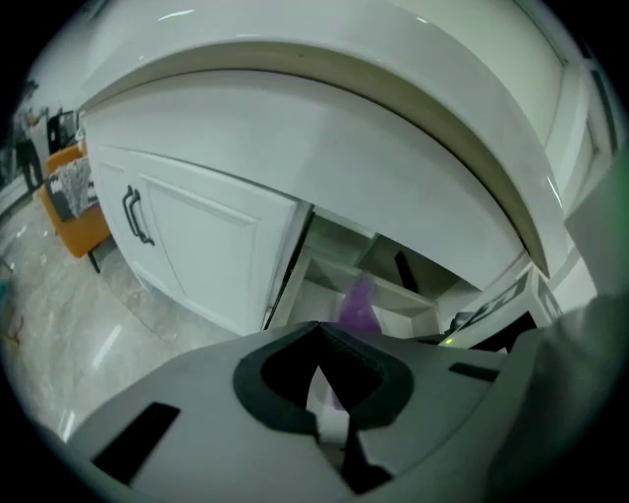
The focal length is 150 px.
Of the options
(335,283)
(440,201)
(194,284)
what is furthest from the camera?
(194,284)

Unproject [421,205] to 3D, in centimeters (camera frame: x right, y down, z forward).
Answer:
(8.5, -3.6, 10.5)

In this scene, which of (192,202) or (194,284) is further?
(194,284)

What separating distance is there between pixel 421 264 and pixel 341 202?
0.293 m

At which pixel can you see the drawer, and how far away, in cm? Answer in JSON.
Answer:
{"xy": [324, 270], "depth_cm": 20.3}

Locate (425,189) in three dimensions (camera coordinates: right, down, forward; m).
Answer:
(0.084, -0.047, 0.096)

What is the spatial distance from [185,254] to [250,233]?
0.162 meters

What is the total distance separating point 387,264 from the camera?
0.438 metres

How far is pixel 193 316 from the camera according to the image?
49.4 cm

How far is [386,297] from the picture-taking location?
213mm

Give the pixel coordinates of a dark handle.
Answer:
(133,213)

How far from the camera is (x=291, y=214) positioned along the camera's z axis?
0.133 meters

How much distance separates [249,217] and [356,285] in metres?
0.157

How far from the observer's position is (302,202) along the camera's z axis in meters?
0.129

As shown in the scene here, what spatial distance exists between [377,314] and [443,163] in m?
0.228

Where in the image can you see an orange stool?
(83, 234)

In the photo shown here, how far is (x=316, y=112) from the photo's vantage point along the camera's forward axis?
0.256 ft

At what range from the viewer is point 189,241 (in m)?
0.180

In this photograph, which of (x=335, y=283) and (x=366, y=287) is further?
(x=335, y=283)

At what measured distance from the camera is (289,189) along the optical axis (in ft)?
0.384
